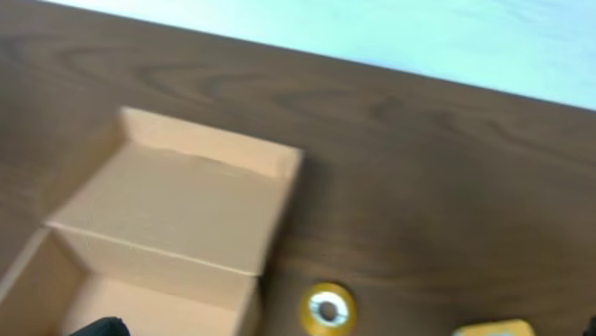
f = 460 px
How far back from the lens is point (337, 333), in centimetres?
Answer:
45
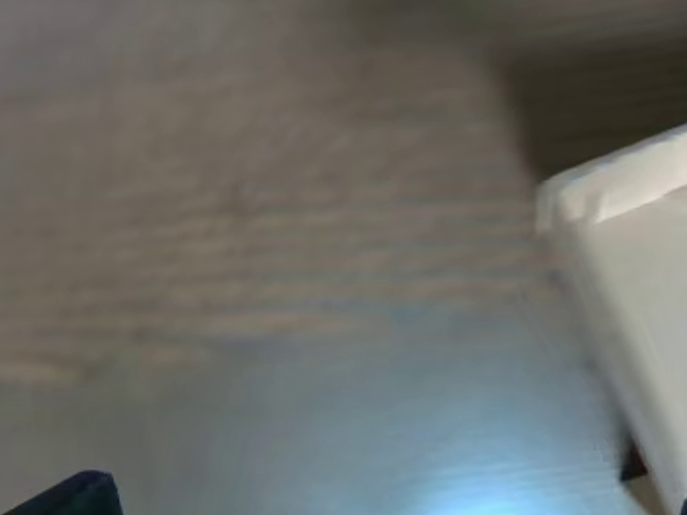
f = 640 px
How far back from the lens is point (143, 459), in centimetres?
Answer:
33
